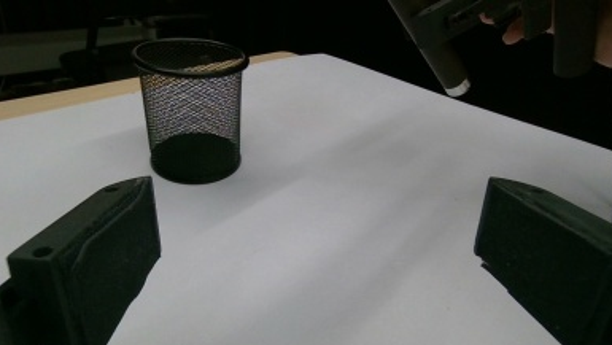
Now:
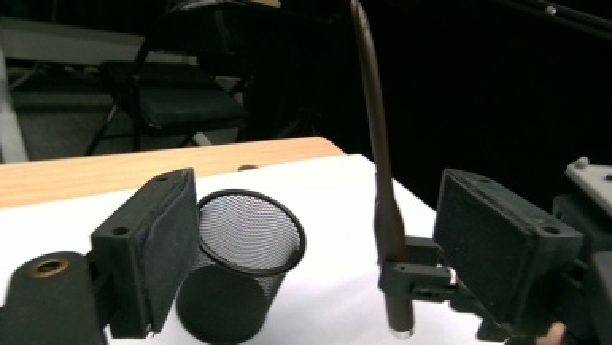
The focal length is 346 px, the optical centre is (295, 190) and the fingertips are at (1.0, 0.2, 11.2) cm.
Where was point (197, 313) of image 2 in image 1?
[171, 166]
